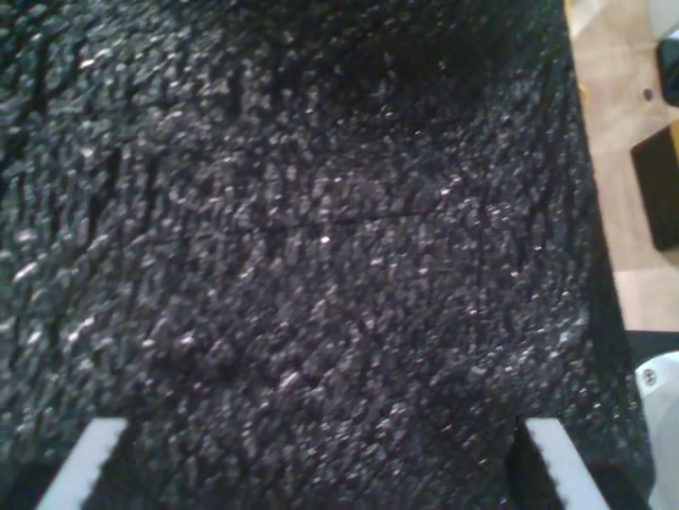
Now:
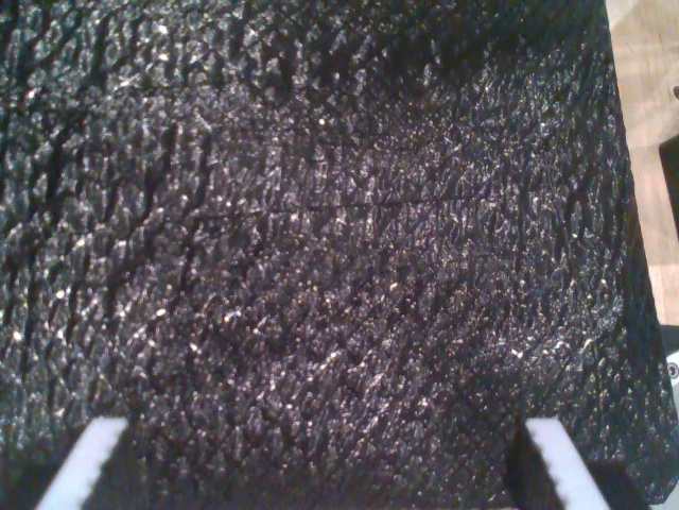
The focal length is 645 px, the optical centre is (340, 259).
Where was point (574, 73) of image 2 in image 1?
[534, 82]
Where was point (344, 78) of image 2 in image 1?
[295, 95]
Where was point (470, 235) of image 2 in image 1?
[429, 251]
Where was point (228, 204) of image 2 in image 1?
[177, 228]
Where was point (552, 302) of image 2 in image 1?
[514, 317]
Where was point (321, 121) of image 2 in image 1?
[272, 140]
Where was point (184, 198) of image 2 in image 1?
[129, 223]
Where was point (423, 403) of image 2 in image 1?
[383, 426]
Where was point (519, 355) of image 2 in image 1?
[481, 372]
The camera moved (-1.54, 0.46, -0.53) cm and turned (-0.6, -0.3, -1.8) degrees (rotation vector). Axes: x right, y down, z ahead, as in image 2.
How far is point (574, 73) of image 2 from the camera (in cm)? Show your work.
Match in image 1: (534, 82)
Lens distortion: small
Corrected for the turn = (534, 82) rotated by (0.6, 0.3, 1.8) degrees = (544, 81)
Shift in x = 544 − 574 = -30 px
Pixels from centre = 544 − 340 = 204 px
Depth = (focal length × move right − pixels from centre × move ahead) / shift = (645 × (-1.54) − 204 × (-0.53)) / (-30) = (-993.3 − (-108.12)) / (-30) = -885.18 / (-30) = 29.5 cm
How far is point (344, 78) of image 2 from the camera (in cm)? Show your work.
Match in image 1: (295, 95)
Lens distortion: small
Corrected for the turn = (295, 95) rotated by (0.6, 0.3, 1.8) degrees = (304, 87)
Shift in x = 304 − 344 = -40 px
Pixels from centre = 304 − 340 = -36 px
Depth = (focal length × move right − pixels from centre × move ahead) / shift = (645 × (-1.54) − (-36) × (-0.53)) / (-40) = (-993.3 − 19.08) / (-40) = -1012.38 / (-40) = 25.3 cm
